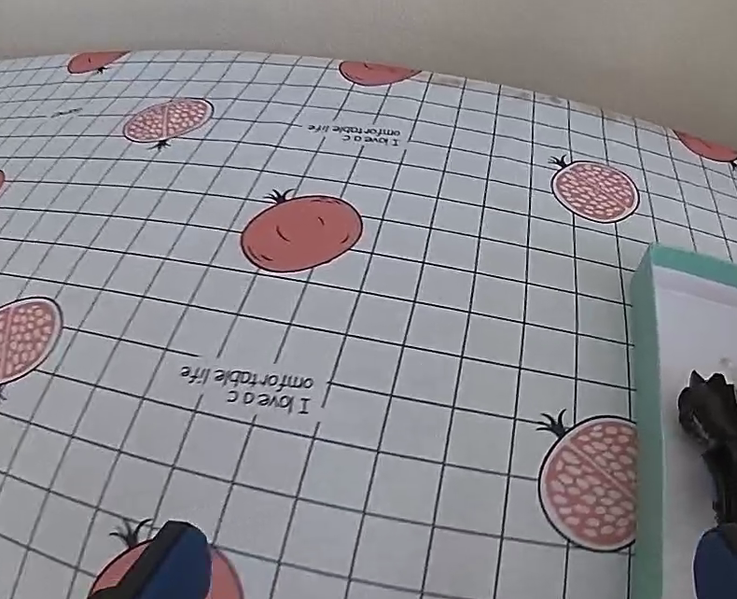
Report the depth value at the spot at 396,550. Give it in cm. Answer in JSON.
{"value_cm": 21.8}

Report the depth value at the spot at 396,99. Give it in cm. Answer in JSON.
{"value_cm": 44.0}

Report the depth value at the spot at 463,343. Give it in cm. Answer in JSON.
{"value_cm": 28.7}

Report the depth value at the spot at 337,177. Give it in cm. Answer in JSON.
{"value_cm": 37.2}

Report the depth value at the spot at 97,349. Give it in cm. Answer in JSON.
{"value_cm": 28.3}

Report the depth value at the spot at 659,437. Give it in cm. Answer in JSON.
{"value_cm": 21.9}

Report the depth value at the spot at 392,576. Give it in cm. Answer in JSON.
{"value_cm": 21.1}

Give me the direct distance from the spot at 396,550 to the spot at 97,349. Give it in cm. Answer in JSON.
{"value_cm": 18.6}

